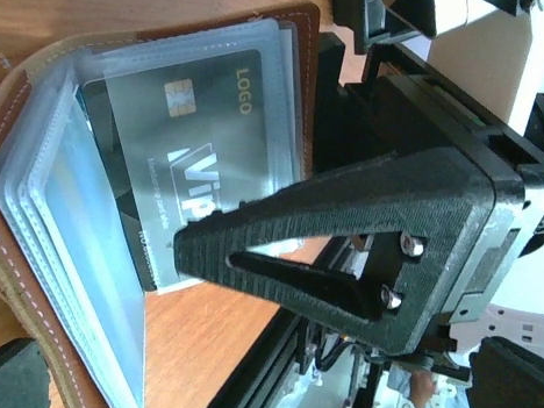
Prompt: closer to camera: pixel 155,400 or pixel 257,158?
Response: Pixel 257,158

Prompt: How much is the distance from pixel 492,43 to pixel 181,111?
Response: 95 mm

Prompt: What distance separates pixel 197,100 from pixel 527,231?
Response: 102 mm

Prompt: How long would a straight line from pixel 257,158 to pixel 155,400 be?
Response: 138 mm

